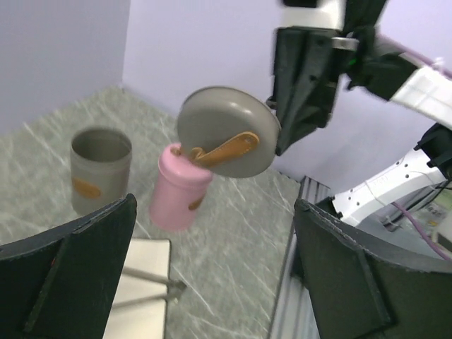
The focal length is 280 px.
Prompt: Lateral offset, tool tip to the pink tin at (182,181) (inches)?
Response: Left 2.9 in.

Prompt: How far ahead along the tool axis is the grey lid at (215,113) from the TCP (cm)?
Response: 12.7 cm.

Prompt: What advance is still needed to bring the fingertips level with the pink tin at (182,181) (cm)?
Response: 21.8 cm.

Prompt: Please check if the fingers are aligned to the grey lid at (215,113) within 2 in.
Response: Yes.

